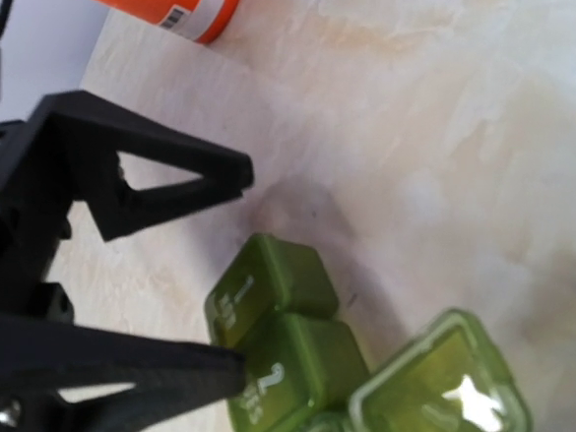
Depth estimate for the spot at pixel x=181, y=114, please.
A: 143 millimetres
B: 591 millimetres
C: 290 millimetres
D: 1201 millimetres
C

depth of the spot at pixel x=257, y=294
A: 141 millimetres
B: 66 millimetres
A

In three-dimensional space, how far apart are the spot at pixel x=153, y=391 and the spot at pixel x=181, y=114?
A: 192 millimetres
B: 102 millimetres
A

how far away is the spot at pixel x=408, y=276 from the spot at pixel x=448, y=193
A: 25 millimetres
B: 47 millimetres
A

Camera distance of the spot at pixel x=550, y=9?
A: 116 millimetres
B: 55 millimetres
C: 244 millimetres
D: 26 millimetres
A

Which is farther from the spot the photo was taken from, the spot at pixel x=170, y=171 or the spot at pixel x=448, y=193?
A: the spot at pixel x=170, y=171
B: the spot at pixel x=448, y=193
A

